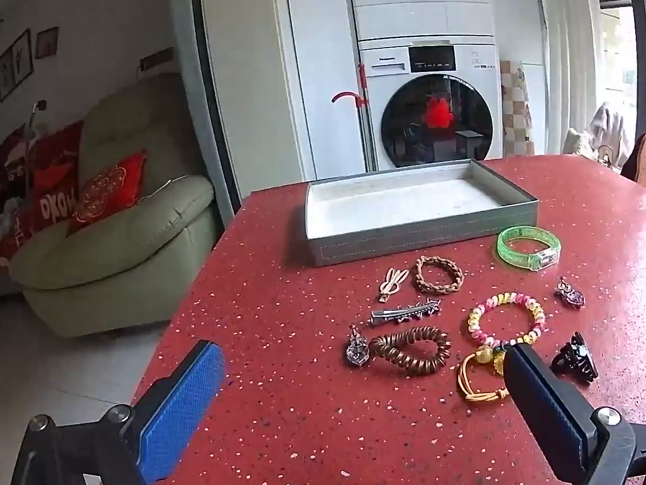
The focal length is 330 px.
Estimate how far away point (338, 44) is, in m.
1.195
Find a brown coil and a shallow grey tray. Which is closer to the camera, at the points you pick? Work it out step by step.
Brown coil: at (389, 345), depth ≈ 28.4 cm
Shallow grey tray: at (380, 212), depth ≈ 53.1 cm
Compare the depths: 28.4 < 53.1
Closer to the camera: brown coil
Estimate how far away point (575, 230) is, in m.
0.358
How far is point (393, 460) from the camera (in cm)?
18.5
